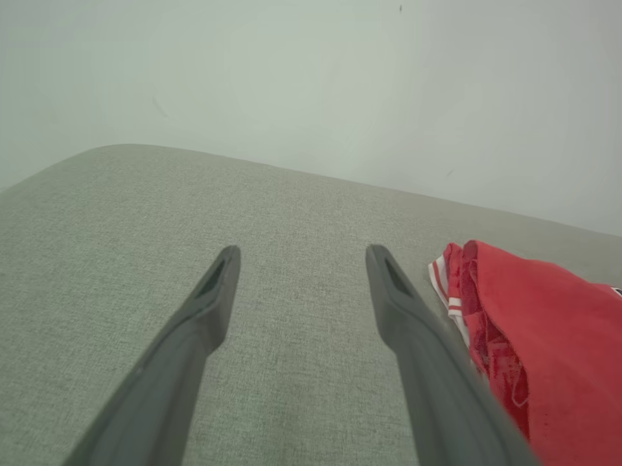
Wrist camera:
Comparing the spot at (380,57) and the spot at (348,173), the smaller distance from the camera belongs to the spot at (380,57).
The front-to-back separation from the spot at (229,415) back to the spot at (8,228) is 91 millimeters.
From the lens, the spot at (221,267) is about 93 millimeters away.
From the viewpoint of this photo, the spot at (45,106) is 571 millimeters away.
The spot at (485,112) appears at a camera distance of 572 millimeters.
